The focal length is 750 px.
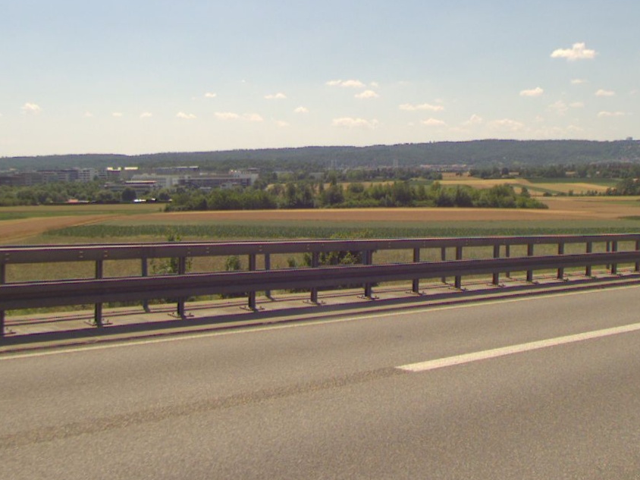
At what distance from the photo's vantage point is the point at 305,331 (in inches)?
406

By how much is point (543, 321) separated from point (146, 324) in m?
5.88

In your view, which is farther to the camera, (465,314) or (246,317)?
(465,314)

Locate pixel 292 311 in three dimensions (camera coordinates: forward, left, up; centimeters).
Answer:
(1207, 45, -109)

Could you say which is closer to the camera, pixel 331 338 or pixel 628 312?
pixel 331 338

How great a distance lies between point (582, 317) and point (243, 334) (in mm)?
5456

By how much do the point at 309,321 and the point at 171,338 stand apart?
7.84 ft

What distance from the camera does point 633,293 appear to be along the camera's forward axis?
1591 cm

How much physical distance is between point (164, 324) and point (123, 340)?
980 mm

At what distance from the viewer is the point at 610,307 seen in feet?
43.5

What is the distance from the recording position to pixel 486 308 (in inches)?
522

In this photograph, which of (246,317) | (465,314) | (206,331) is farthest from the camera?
(465,314)

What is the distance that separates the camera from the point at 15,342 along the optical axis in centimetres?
919

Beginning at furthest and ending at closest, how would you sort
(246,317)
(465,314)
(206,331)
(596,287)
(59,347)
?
(596,287)
(465,314)
(246,317)
(206,331)
(59,347)

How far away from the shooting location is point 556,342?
937cm

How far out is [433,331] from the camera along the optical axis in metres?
10.4

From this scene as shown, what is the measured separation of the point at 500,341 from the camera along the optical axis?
9478 millimetres

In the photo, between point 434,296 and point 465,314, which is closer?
point 465,314

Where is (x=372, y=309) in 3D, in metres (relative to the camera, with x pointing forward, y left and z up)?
(12.79, -0.90, -1.11)

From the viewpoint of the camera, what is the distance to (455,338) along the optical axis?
9759 mm

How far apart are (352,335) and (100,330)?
3351mm

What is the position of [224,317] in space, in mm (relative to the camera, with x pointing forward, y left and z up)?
(11302, 1430, -1112)

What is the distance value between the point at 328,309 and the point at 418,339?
2.91 meters
